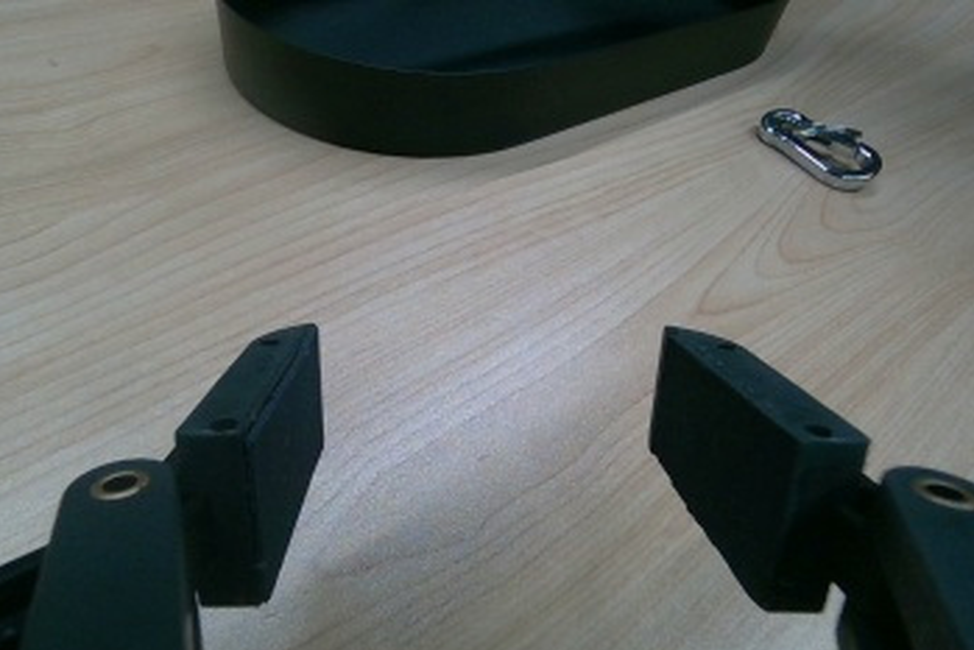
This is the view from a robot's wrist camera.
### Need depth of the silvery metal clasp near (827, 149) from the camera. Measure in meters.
0.233 m

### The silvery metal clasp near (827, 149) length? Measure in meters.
0.043 m

